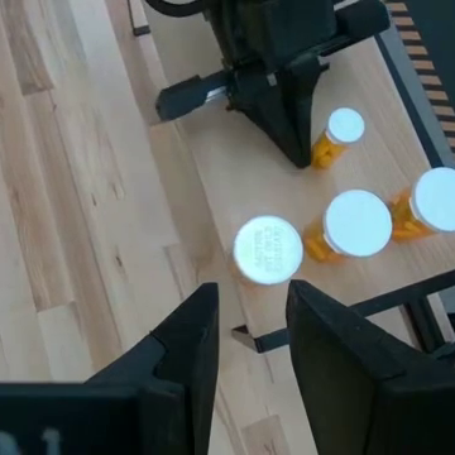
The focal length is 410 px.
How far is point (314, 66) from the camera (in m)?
0.31
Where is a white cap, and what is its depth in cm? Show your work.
Pixel: (267, 250)
Endpoints: (233, 250), (302, 250)
Span in pixels = 302 - 233 = 69 px
Actual span ≈ 4.5 cm
Distance from the camera = focal length * actual span / span in pixels = 410 * 4.5 / 69 = 26.7 cm
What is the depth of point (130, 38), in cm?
52.9
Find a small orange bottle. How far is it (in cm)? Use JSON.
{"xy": [343, 133], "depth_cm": 29.3}
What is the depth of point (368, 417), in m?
0.06
